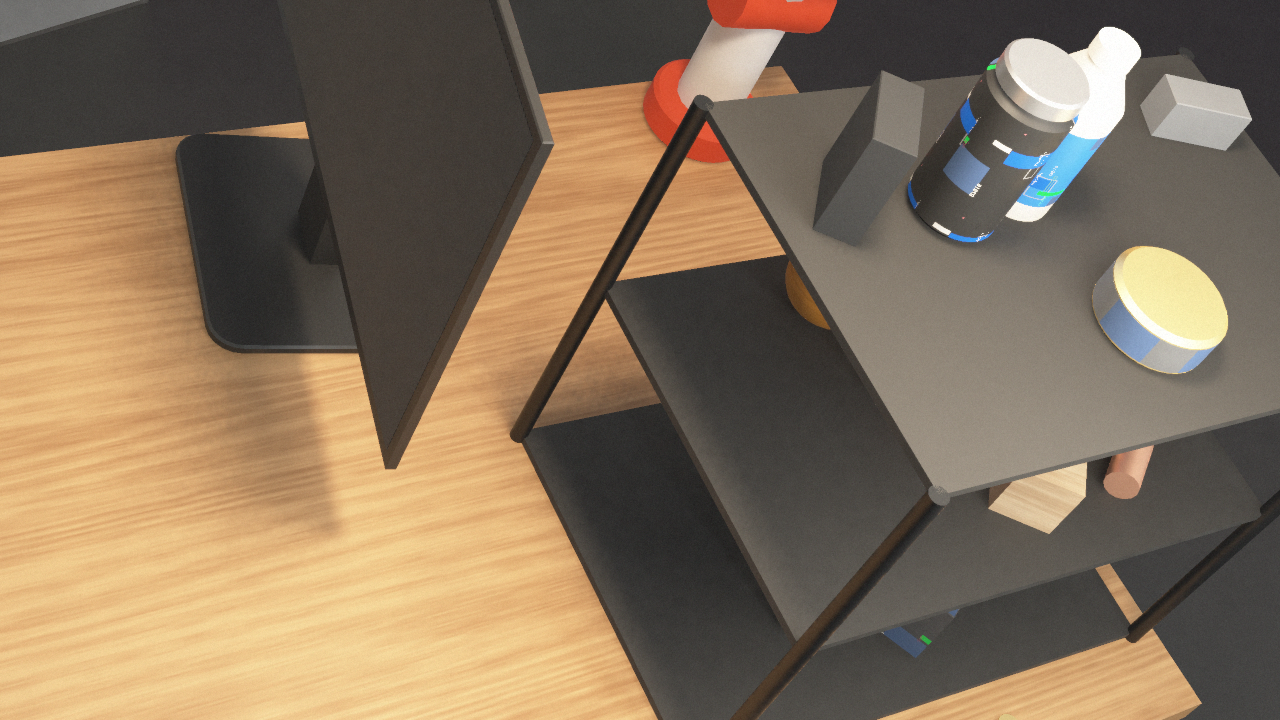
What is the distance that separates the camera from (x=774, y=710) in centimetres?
145.7

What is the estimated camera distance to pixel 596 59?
9.489 ft

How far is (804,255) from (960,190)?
0.112m

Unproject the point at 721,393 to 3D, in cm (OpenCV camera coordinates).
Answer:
(5.8, 2.4, 136.9)

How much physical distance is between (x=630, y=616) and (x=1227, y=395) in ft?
1.535

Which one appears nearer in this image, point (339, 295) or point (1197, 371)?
point (1197, 371)

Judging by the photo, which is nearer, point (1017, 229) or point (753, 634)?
point (1017, 229)

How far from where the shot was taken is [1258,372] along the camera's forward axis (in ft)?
4.255

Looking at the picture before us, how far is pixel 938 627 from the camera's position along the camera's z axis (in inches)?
59.19

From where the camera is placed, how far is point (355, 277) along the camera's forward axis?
141.1 cm

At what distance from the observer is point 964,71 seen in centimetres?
321.5

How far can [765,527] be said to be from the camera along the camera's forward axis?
1.310m

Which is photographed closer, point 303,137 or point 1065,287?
point 1065,287

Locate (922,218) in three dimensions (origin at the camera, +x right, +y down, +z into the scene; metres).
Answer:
(0.183, -0.092, 1.255)

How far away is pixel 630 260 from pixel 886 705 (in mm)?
452

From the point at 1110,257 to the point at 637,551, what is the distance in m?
0.430

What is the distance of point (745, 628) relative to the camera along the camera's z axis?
1.493 meters
